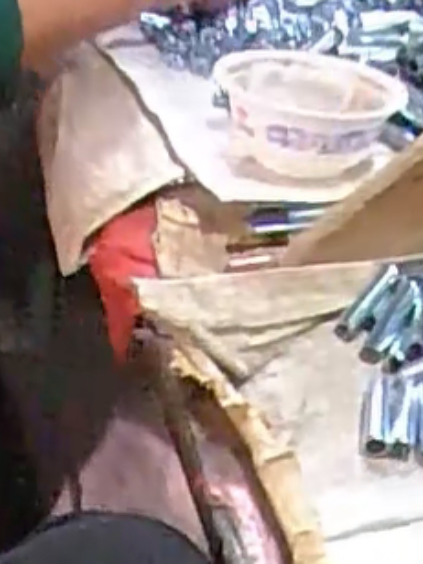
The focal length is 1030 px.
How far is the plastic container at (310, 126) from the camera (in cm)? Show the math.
Edges: (221, 91), (408, 91)
Physical span ≈ 11.6 cm
Span in pixels = 408 - 221 = 187 px
Depth = focal length * physical span / span in pixels = 1030 * 11.6 / 187 = 63.9 cm
